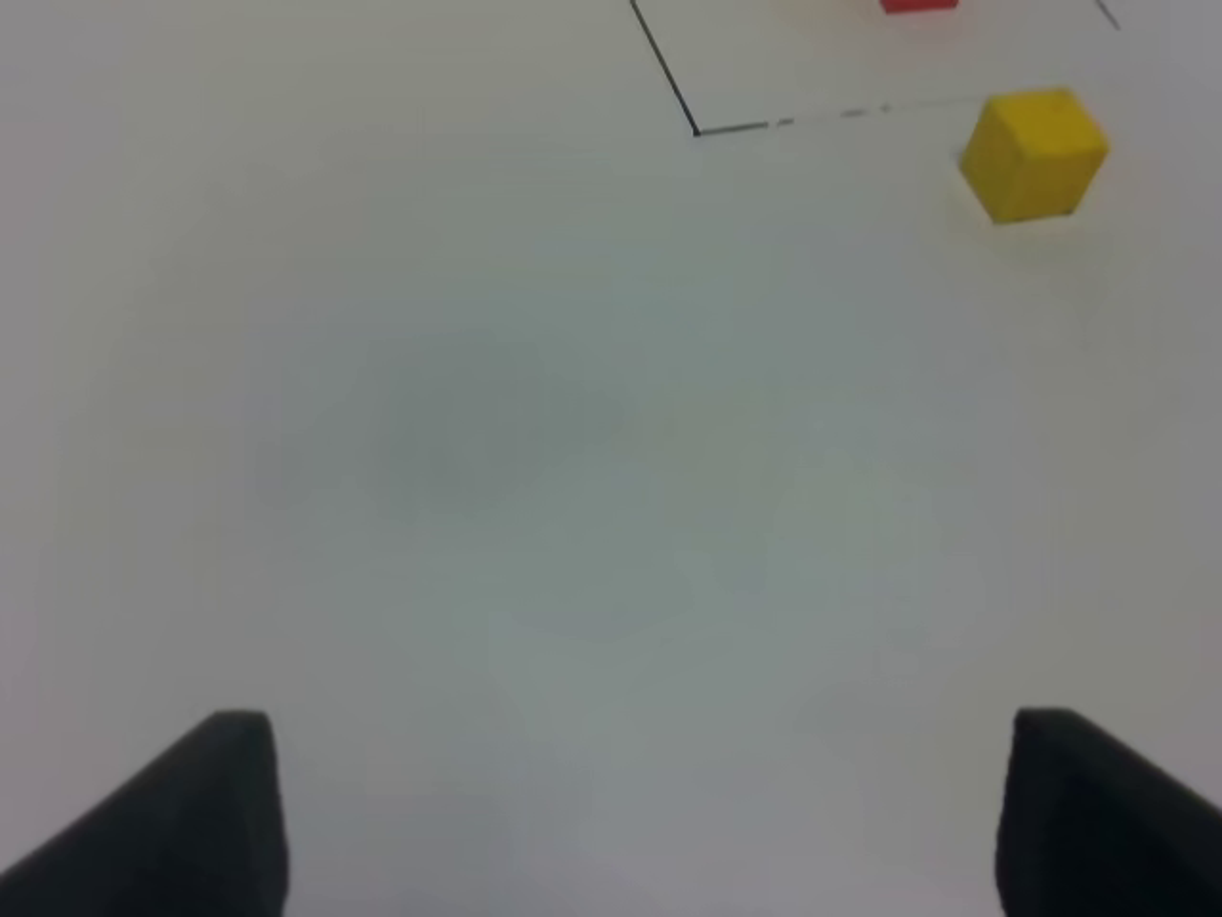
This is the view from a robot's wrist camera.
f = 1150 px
- the yellow cube - width (centimetres): 6.2
- estimated depth of the yellow cube (centimetres): 47.5
